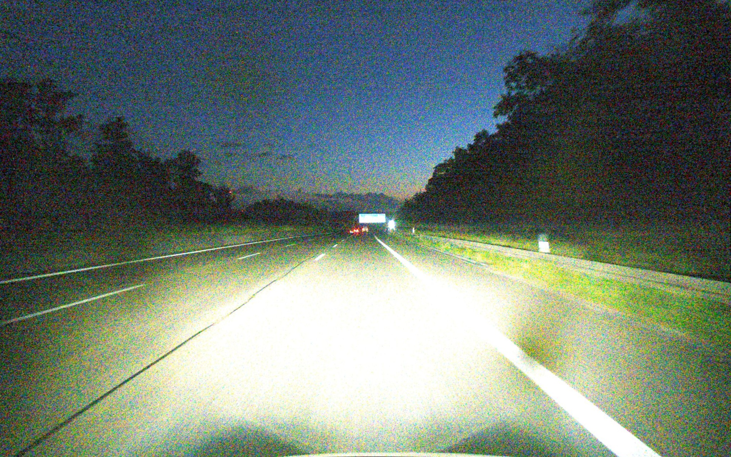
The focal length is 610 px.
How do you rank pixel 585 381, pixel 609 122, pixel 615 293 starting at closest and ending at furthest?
pixel 585 381 < pixel 615 293 < pixel 609 122

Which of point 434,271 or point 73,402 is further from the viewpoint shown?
point 434,271

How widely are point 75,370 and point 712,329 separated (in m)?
8.17

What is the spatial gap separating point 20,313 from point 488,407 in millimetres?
9116

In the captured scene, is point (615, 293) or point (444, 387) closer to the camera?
point (444, 387)

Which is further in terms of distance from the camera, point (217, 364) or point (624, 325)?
point (624, 325)

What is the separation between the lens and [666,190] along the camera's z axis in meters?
17.5

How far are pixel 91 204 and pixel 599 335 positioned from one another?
79.9 metres

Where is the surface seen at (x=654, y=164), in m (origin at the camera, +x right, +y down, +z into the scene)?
(8.33, -1.69, 18.08)

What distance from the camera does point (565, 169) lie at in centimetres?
2530

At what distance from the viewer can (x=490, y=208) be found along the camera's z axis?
3908 centimetres

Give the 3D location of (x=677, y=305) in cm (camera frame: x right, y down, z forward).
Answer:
(500, 125, 1004)

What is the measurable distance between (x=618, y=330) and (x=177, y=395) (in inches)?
261

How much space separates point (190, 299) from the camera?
12881 millimetres

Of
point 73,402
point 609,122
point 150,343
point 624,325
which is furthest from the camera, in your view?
point 609,122

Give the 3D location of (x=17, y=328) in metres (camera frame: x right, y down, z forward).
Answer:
(-5.31, 1.49, 9.22)

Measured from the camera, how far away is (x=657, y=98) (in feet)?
83.3

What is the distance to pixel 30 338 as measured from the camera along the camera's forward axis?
839cm

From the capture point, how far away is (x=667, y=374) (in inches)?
258

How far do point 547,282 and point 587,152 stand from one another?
8.54 m

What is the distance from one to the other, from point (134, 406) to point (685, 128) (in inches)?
620

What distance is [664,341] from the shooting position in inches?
334

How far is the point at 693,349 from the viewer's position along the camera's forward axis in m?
7.95
